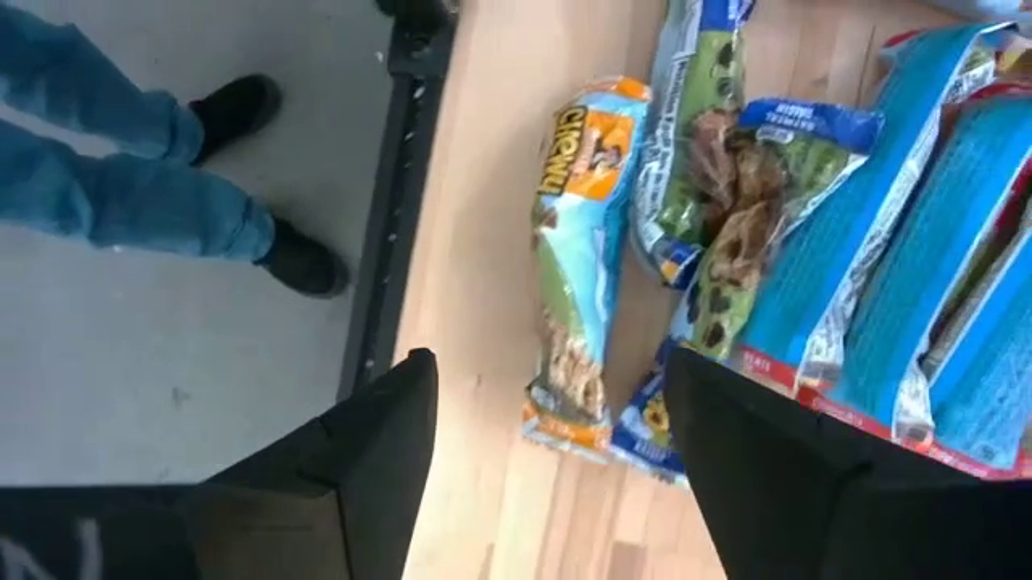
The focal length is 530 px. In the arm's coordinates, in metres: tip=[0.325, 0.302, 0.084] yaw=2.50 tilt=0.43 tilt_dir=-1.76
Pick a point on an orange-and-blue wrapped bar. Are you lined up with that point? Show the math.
Orange-and-blue wrapped bar: at (576, 306)
Going straight down, the gripper lands at: (584, 347)
Gap right in the picture ≈ -0.003 m
Gap up in the picture ≈ 0.013 m
Picture right, in the arm's axes = (cos(yaw), sin(yaw)) = (cos(2.50), sin(2.50)) = (-0.801, 0.598)
Picture up, in the arm's axes = (-sin(yaw), cos(yaw)) = (-0.598, -0.801)
Move = gap right × picture right + gap up × picture up = -0.003 × (-0.801, 0.598) + 0.013 × (-0.598, -0.801) = (-0.005, -0.012) m
New position = tip + move = (0.325, 0.302) + (-0.005, -0.012) = (0.320, 0.290) m
Length of the move = √((-0.005)² + (-0.012)²) = 0.013 m
Lined up (within 0.02 m)? 0.013 < 0.02, so yes
